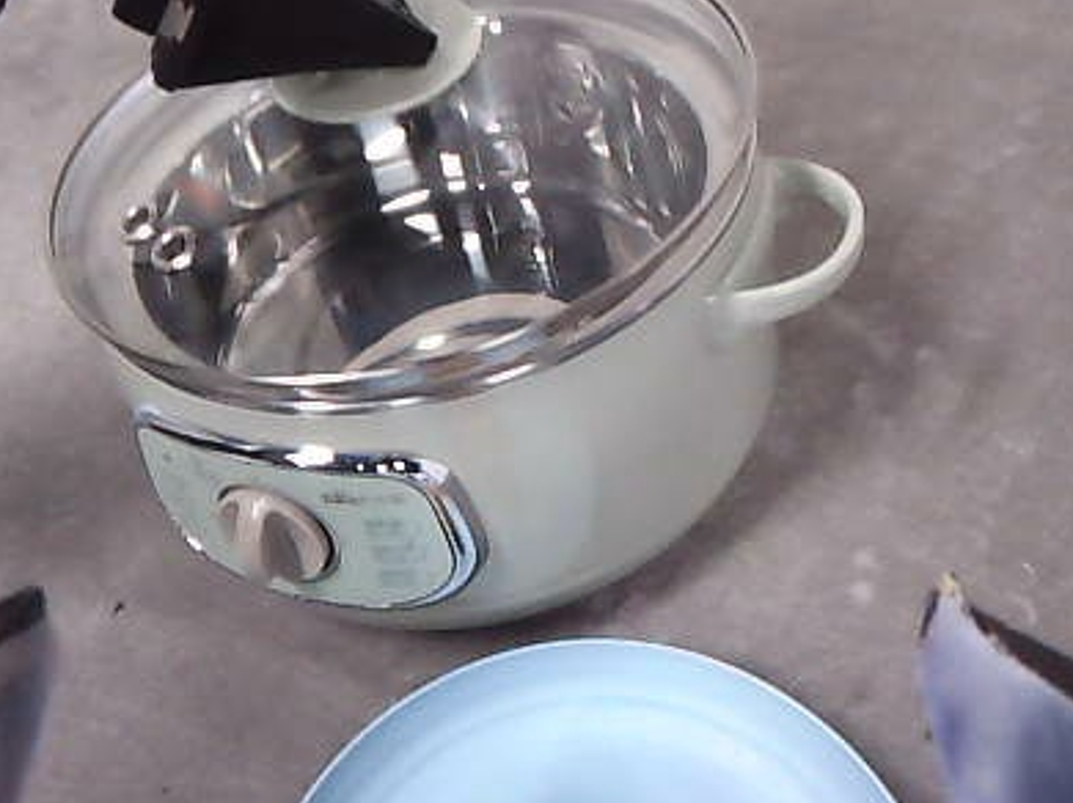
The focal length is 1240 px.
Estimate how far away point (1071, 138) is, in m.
0.58
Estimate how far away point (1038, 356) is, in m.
0.49
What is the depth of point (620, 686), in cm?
41.1
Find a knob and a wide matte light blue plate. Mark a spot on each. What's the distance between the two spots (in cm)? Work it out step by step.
Knob: at (279, 537), depth ≈ 38.3 cm
Wide matte light blue plate: at (546, 746), depth ≈ 40.9 cm
Difference across the image ≈ 11.0 cm
Depth difference = 40.9 - 38.3 = 2.6 cm
Distance = √(difference across the image² + depth difference²) = √(11.0² + 2.6²) = 11.3 cm
